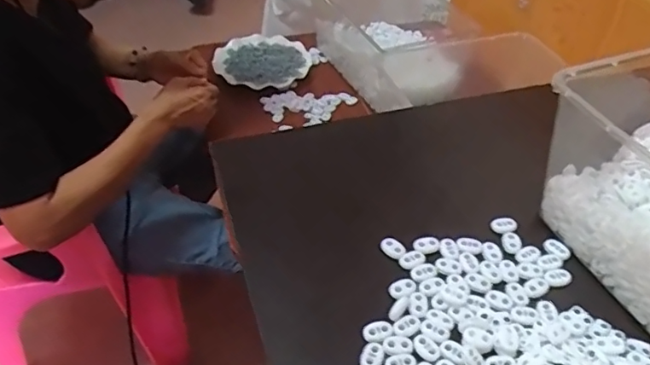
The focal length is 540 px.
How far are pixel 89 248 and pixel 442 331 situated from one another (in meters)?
0.668

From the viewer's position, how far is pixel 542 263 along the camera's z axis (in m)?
0.449

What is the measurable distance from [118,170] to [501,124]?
57.1 centimetres

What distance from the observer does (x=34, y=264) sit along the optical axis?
95.7 cm

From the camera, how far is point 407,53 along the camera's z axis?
878 mm

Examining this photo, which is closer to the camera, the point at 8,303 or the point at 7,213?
the point at 7,213

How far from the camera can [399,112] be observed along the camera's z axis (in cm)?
64.6

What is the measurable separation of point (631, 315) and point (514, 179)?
0.298 m

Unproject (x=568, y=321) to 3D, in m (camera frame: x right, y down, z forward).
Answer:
(0.191, 0.110, 0.406)

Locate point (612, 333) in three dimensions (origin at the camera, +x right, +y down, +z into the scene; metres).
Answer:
(0.223, 0.118, 0.400)

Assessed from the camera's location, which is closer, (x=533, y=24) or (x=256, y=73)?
(x=533, y=24)

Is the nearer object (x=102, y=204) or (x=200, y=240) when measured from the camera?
(x=102, y=204)

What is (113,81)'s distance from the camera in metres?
1.072

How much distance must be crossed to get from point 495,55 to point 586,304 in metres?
0.601

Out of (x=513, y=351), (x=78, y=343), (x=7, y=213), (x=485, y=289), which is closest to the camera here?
(x=513, y=351)

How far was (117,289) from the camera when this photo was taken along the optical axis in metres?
1.030

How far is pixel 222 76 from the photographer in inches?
40.44

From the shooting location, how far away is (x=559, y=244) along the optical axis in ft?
1.522

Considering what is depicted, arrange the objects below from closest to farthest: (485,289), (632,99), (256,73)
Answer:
(485,289) → (632,99) → (256,73)

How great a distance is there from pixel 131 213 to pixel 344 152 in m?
0.437

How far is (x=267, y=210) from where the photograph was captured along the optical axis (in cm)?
61.8

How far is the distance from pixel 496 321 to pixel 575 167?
0.596 ft

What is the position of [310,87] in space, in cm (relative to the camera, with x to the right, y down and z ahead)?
(-2.7, -18.2, 103.4)
